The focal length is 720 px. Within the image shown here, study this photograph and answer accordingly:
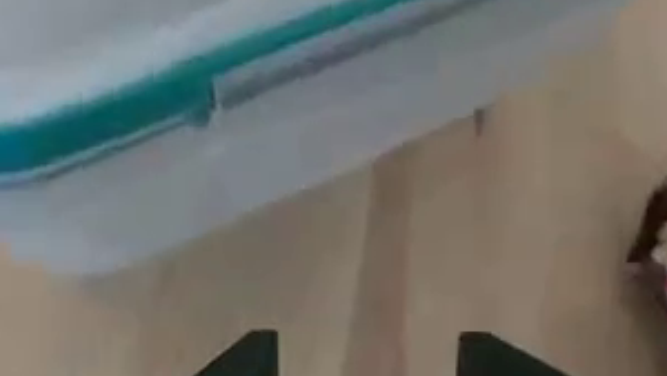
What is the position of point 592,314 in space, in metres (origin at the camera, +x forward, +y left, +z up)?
(0.167, -0.060, -0.029)

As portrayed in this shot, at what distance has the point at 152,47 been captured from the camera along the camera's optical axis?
94 mm

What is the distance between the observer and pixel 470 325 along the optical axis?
16.1 cm

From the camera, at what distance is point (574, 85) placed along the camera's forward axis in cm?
20.7

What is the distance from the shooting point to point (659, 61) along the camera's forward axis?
0.217 meters

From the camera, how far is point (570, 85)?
207 millimetres

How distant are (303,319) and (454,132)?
0.222ft

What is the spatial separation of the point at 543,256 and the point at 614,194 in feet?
0.097

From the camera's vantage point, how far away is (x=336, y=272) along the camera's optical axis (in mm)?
163

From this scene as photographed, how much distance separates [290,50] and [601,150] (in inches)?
4.84

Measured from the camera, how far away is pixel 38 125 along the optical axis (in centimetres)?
8.7

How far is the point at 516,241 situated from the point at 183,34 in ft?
0.351

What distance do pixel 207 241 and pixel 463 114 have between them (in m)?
0.075

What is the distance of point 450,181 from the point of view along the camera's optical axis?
18.3cm

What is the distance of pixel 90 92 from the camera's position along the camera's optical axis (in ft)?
0.294

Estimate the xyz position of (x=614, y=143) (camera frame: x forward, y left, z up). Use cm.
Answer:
(19.7, -7.5, 1.2)

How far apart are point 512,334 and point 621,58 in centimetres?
9.9

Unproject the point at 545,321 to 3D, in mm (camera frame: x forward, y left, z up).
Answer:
(164, -48, -30)
